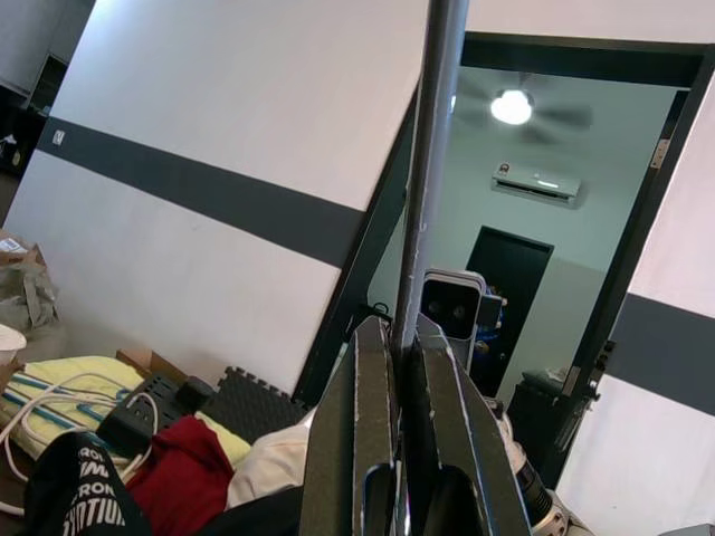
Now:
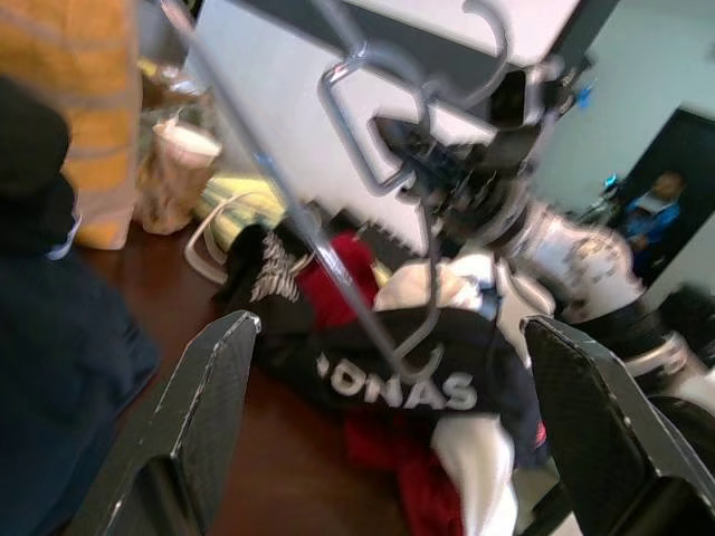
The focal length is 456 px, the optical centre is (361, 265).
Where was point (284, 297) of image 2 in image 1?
[109, 523]
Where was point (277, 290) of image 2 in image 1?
[98, 517]
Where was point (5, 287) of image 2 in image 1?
out of view
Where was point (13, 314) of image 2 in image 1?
out of view
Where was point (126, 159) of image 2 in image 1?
out of view
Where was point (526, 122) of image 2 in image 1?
moved
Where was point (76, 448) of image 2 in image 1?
out of view
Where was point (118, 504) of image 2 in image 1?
on the gripper
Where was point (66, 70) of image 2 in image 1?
out of view
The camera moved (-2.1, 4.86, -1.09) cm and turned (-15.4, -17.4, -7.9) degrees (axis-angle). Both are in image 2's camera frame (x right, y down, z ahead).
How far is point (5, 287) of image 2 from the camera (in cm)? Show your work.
Match in image 1: out of view, so can't triangulate
Depth ~ 22.3 cm
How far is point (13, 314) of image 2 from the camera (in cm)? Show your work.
Match in image 1: out of view, so can't triangulate
Depth ~ 22.3 cm
